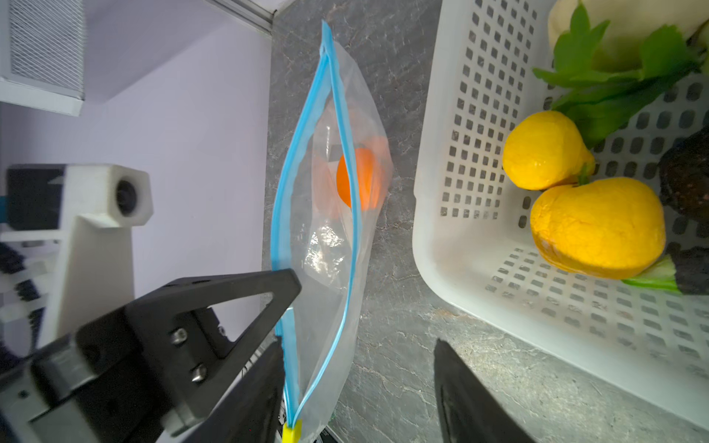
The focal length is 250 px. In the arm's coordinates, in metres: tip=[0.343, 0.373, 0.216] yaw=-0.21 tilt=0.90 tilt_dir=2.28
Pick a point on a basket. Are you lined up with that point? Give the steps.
Basket: pixel (452, 237)
Spot straight below the gripper: (458, 299)
Gap right in the image: about -0.012 m
Gap up in the image: about 0.036 m
Image right, in the arm's axes = (cos(yaw), sin(yaw)) = (cos(-0.21), sin(-0.21)) = (0.978, -0.208)
Image up, in the arm's axes = (-sin(yaw), cos(yaw)) = (0.208, 0.978)
Move = gap right * image right + gap up * image up = -0.012 * (0.978, -0.208) + 0.036 * (0.208, 0.978) = (-0.004, 0.038) m
Target = tip + move = (0.343, 0.373) + (-0.004, 0.038) = (0.339, 0.411) m
Distance to move = sqrt((-0.004)^2 + 0.038^2) = 0.038 m
Lined up (within 0.02 m)? 0.038 >= 0.02, so no
